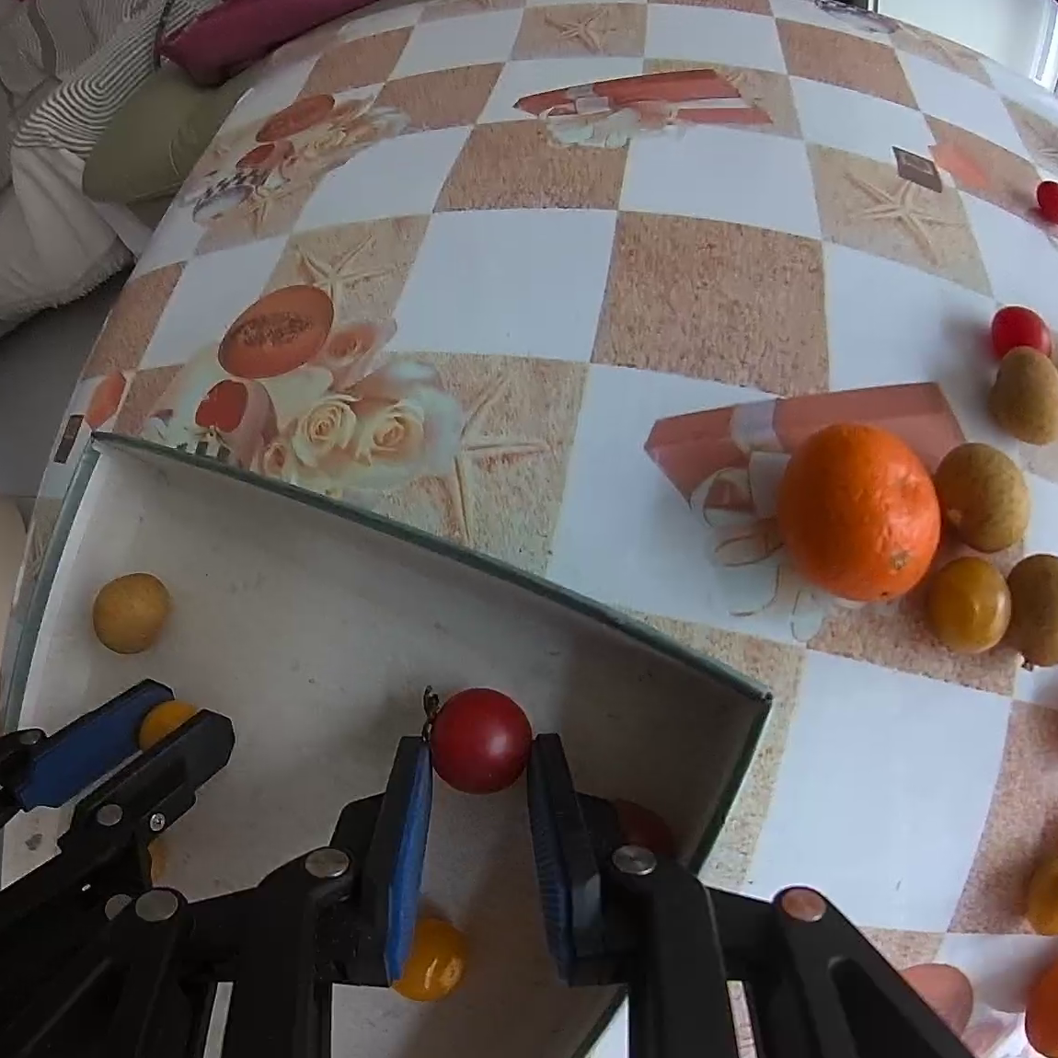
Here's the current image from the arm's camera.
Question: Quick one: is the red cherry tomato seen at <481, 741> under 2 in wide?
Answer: Yes.

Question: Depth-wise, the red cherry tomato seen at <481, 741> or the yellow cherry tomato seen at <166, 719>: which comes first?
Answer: The red cherry tomato.

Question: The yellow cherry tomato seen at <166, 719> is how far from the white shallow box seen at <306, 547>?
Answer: 2.5 in.

